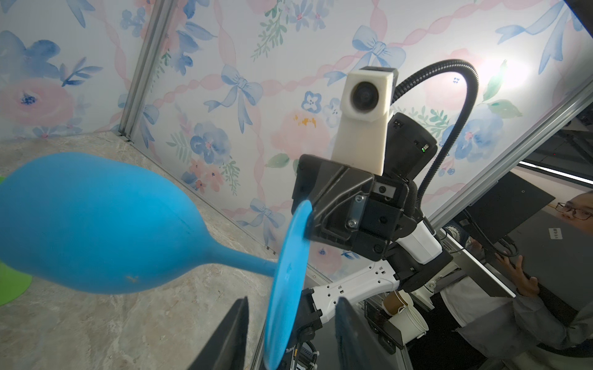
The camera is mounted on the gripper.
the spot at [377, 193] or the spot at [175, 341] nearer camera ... the spot at [377, 193]
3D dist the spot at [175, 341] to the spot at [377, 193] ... 17.9 inches
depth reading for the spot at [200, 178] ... 30.9 inches
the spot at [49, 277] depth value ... 4.3 inches
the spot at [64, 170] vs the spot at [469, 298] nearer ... the spot at [64, 170]
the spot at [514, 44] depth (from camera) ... 19.7 inches
